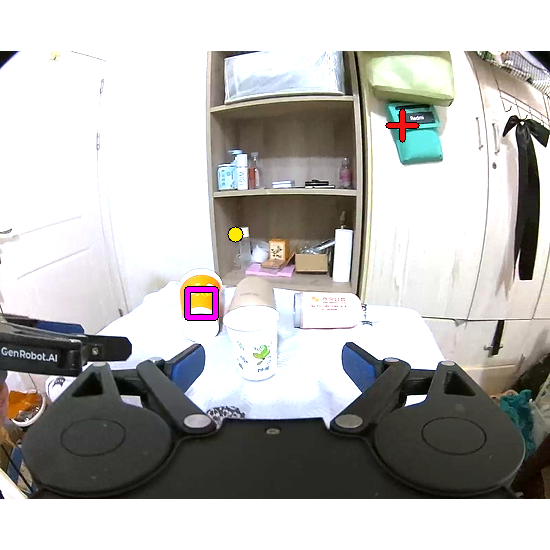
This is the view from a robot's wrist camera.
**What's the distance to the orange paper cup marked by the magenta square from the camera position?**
402 mm

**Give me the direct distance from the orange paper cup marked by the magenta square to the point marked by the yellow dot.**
628 mm

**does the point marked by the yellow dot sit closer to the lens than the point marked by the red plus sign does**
no

